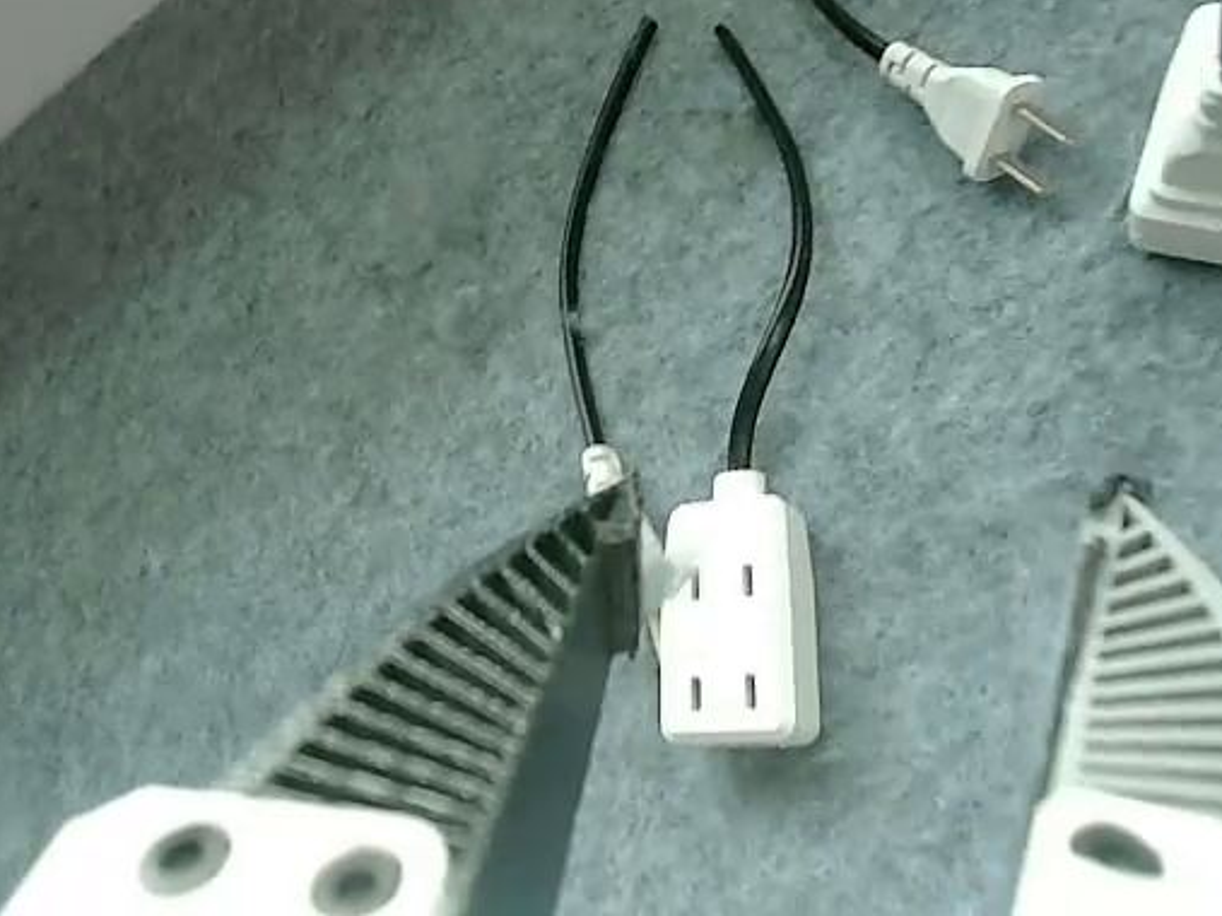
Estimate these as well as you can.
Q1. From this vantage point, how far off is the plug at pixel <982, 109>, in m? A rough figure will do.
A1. 0.24 m

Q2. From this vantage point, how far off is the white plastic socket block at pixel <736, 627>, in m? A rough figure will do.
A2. 0.22 m

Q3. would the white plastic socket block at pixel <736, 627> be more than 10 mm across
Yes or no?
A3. Yes

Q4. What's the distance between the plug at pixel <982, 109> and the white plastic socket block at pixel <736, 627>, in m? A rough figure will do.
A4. 0.12 m

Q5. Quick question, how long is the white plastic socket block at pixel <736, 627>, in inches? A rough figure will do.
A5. 2 in

